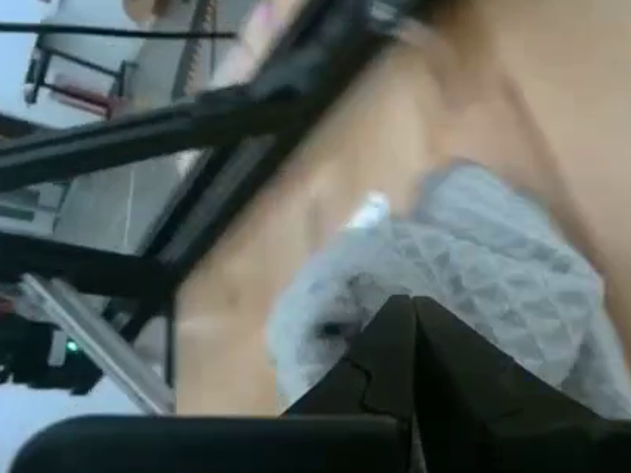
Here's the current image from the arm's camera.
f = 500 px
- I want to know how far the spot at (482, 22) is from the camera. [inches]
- 8 inches.
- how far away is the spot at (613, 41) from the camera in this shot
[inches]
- 6 inches.
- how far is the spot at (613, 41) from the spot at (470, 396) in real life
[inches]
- 5 inches.
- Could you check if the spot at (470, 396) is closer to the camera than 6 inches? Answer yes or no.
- Yes.
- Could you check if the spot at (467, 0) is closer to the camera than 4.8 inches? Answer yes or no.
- No.
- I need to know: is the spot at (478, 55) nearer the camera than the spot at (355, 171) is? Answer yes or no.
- Yes.
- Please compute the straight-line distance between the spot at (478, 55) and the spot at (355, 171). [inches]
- 3 inches.
